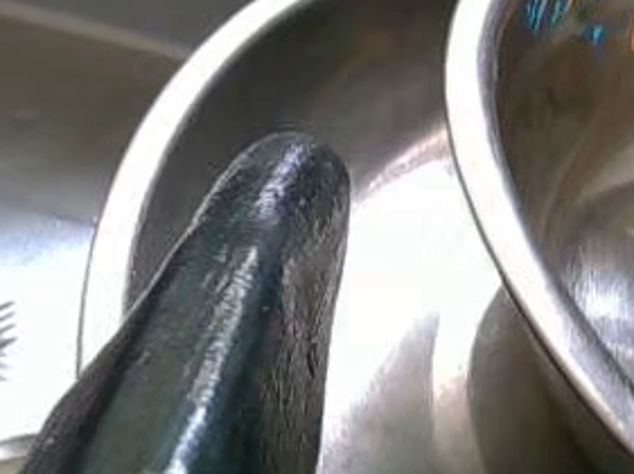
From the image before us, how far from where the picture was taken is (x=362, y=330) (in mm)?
141

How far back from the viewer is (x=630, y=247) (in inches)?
6.00

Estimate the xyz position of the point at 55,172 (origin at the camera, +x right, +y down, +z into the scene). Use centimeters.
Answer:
(-13.0, -3.4, 46.9)

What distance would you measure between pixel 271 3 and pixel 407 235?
44mm

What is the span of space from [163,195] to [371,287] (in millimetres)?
42

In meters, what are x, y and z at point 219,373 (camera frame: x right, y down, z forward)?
(-0.006, 0.009, 0.064)

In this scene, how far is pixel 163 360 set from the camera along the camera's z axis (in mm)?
65

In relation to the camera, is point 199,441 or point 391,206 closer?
point 199,441

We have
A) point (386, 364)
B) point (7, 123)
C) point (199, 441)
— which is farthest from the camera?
point (7, 123)

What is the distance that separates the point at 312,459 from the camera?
8.5cm

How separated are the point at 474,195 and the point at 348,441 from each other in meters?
0.05

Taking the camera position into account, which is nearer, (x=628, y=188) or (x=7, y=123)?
(x=628, y=188)

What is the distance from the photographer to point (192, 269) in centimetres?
7.3

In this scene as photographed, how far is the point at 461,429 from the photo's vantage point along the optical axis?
13.5cm

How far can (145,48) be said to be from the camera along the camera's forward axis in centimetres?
52.6

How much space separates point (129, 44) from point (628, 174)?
417 mm

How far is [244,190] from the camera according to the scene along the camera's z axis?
0.281ft

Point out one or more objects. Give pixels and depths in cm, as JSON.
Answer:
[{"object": "wider steel bowl", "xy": [276, 104], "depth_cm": 14.3}]
